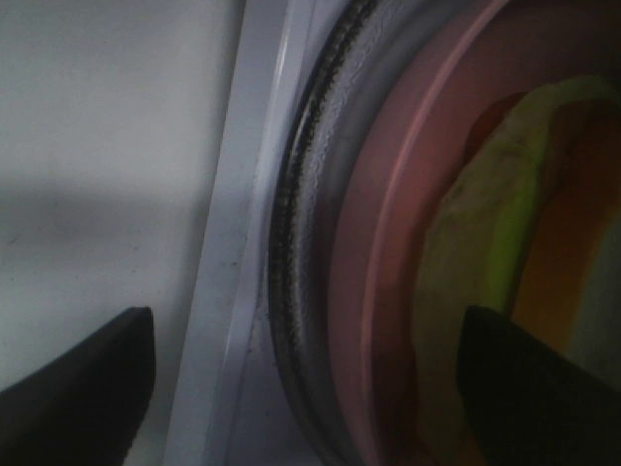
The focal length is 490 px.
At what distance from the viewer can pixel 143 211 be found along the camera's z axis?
0.578 feet

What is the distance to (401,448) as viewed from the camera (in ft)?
0.538

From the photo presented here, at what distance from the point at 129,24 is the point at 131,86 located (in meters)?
0.019

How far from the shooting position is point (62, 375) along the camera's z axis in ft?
0.278

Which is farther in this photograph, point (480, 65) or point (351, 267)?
point (480, 65)

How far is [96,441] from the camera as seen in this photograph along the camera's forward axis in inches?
3.56

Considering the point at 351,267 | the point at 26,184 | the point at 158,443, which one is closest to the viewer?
the point at 351,267

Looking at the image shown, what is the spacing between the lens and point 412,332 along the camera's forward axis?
0.539 feet

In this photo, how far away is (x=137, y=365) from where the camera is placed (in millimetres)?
108

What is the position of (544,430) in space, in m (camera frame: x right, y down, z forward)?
(0.040, 0.034, 0.086)

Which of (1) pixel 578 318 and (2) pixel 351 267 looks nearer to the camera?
(2) pixel 351 267

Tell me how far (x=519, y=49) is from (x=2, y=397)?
173mm

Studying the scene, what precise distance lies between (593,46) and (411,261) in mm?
103

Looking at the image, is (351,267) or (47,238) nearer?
(351,267)

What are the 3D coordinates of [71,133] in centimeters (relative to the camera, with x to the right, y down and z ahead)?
(-7.6, -3.2, 15.7)

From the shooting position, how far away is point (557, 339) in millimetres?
156

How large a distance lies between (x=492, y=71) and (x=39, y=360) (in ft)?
0.594

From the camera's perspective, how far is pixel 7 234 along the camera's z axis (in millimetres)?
155

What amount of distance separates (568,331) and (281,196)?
97 mm

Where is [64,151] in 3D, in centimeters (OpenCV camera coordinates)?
(-7.8, -2.6, 15.7)

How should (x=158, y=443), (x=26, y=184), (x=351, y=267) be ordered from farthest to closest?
(x=158, y=443), (x=26, y=184), (x=351, y=267)

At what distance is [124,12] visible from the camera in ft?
0.517

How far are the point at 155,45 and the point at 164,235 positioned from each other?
66 millimetres
